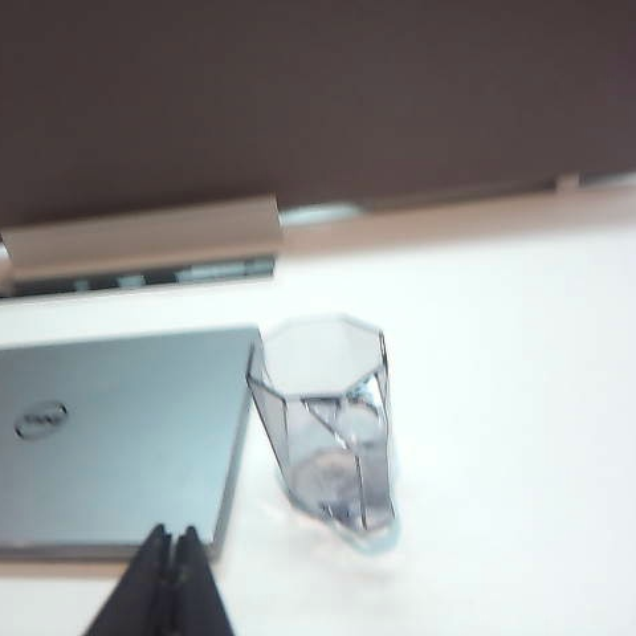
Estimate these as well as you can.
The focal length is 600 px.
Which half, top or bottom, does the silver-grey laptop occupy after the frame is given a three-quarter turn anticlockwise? Top
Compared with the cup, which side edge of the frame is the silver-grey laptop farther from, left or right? Right
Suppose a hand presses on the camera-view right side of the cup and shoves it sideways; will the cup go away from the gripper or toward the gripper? Toward the gripper
